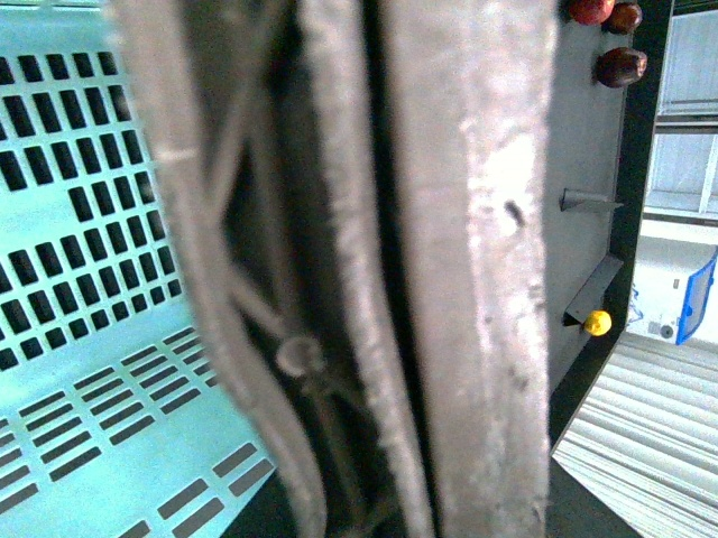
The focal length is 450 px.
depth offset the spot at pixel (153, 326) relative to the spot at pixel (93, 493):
9 centimeters
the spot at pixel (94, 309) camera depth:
29 centimeters
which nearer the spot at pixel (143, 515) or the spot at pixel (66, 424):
the spot at pixel (143, 515)
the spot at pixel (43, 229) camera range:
26 centimeters
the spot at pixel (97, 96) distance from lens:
27 centimeters
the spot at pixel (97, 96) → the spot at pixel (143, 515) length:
24 centimeters
